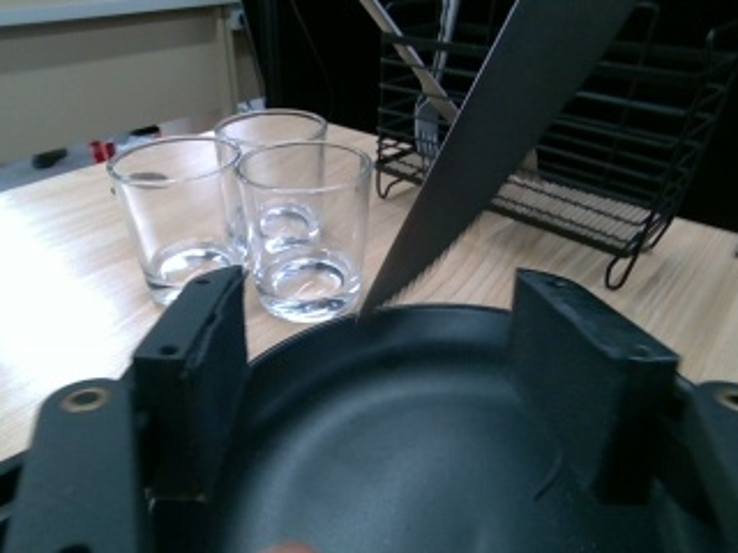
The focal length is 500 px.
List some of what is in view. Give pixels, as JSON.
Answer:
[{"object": "serrated blade", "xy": [490, 139]}]

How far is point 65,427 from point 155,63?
1847mm

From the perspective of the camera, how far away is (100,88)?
1504 millimetres

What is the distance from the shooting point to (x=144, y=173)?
0.28m

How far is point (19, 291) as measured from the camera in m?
0.30

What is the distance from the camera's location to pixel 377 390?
222mm

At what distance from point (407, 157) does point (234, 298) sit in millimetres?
386

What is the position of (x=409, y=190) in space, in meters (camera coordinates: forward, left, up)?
(0.449, -0.035, 0.077)

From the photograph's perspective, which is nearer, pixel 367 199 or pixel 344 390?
pixel 344 390

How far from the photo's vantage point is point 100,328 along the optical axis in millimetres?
278

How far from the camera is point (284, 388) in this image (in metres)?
0.20

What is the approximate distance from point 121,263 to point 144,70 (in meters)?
1.53

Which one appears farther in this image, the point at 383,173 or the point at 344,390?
the point at 383,173

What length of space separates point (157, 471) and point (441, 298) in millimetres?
253

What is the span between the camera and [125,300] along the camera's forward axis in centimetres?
30.1

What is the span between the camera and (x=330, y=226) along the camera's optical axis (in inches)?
10.09

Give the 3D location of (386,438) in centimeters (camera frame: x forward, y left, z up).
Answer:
(20.7, -0.7, -6.7)

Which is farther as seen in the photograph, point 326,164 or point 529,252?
point 529,252
